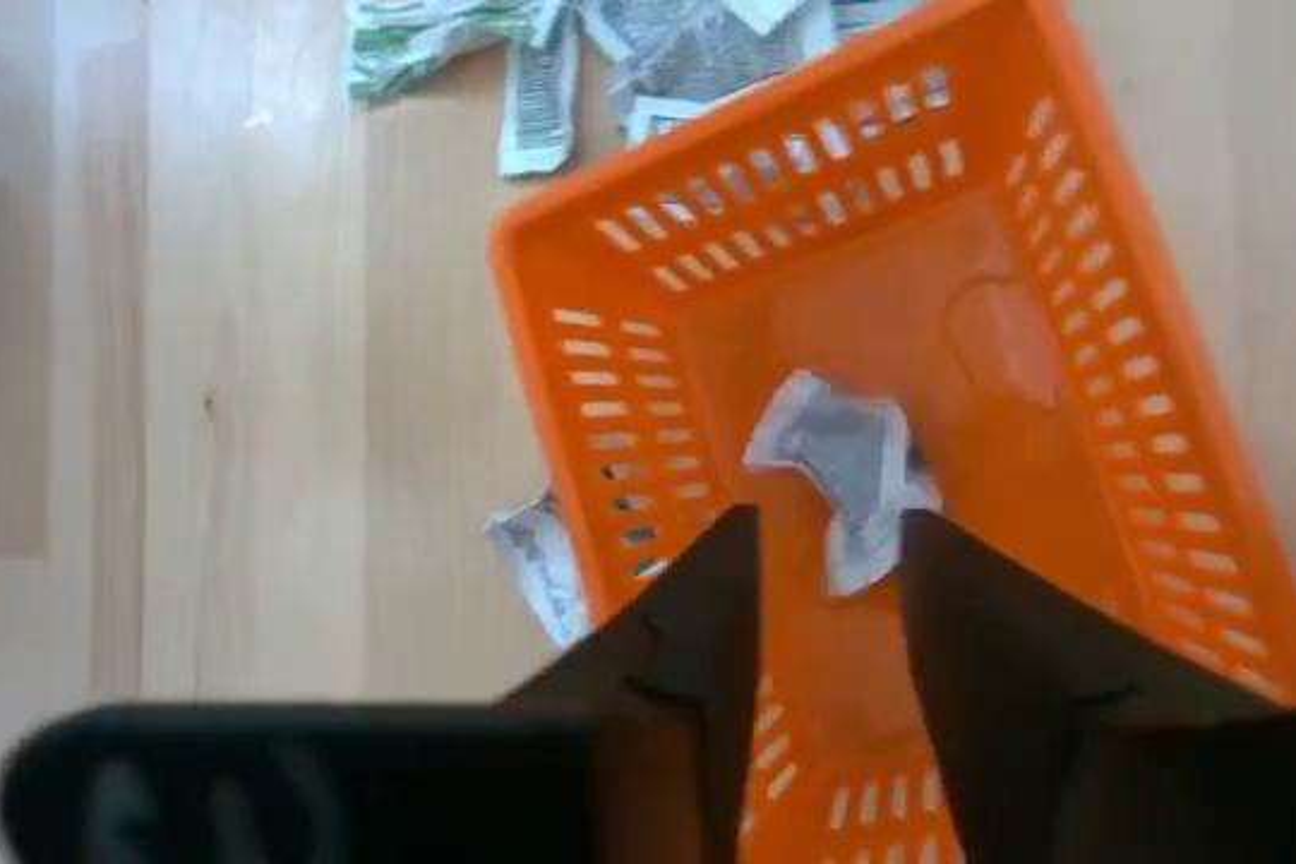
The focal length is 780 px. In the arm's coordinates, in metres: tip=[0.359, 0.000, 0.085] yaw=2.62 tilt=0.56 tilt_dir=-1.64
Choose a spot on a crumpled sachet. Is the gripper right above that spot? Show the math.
Crumpled sachet: at (841, 469)
Where the gripper would land: (890, 555)
Error right in the picture ≈ -0.010 m
Error up in the picture ≈ 0.021 m
Picture right, in the arm's axes = (cos(yaw), sin(yaw)) = (cos(2.62), sin(2.62)) = (-0.867, 0.498)
Picture up, in the arm's axes = (-sin(yaw), cos(yaw)) = (-0.498, -0.867)
Move = error right × picture right + error up × picture up = -0.010 × (-0.867, 0.498) + 0.021 × (-0.498, -0.867) = (-0.002, -0.023) m
Target = tip + move = (0.359, 0.000) + (-0.002, -0.023) = (0.357, -0.023) m
Distance to move = √((-0.002)² + (-0.023)²) = 0.023 m
Lined up (within 0.02 m)? 0.023 ≥ 0.02, so no
